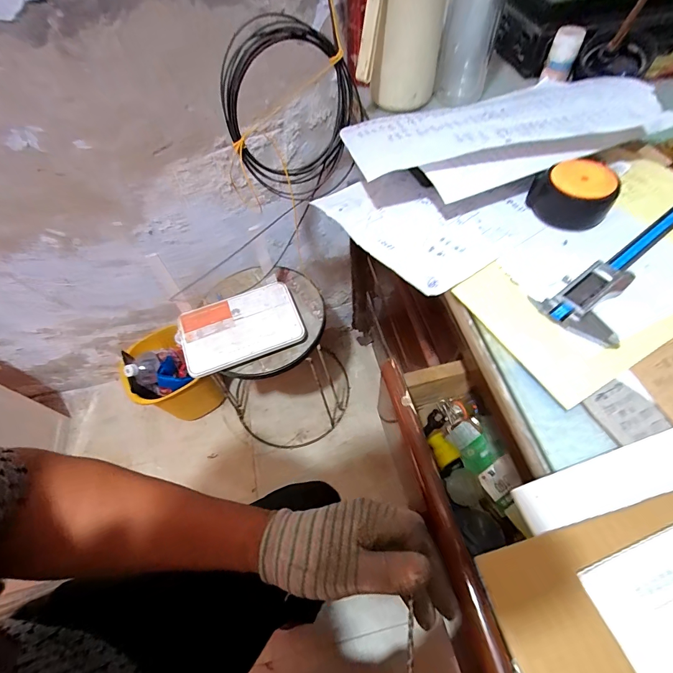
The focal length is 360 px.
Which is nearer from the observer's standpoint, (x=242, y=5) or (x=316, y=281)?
(x=242, y=5)

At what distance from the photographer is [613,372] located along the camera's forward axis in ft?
0.889

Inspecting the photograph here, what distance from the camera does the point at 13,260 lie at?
70.6 centimetres

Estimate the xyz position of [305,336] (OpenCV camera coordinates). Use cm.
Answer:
(-6.4, 0.1, 72.4)

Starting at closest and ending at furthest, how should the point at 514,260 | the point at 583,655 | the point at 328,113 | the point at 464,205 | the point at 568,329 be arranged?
the point at 583,655
the point at 568,329
the point at 514,260
the point at 464,205
the point at 328,113

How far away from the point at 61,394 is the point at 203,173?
2.948ft

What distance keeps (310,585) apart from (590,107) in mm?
525

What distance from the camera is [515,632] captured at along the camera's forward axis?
0.633 ft

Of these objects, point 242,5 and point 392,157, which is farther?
point 242,5

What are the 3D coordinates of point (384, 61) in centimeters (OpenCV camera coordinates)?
(5.9, -33.6, 43.5)

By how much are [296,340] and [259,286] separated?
142 millimetres

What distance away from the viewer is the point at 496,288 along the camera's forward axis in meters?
0.318

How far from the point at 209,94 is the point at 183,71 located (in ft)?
0.143

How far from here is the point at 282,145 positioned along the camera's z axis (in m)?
0.644

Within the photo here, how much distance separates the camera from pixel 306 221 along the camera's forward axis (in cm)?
79.6

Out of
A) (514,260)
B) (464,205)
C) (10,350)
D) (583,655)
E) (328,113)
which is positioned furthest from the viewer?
(10,350)

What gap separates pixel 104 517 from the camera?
0.286 meters

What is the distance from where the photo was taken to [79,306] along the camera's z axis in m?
0.842

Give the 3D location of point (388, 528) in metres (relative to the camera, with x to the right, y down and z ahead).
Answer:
(0.042, 0.156, 0.290)

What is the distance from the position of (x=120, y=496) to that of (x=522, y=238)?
0.430 metres

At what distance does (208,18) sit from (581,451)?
65.6 centimetres

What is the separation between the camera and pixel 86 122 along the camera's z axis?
21.61 inches

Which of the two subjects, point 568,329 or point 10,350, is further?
point 10,350
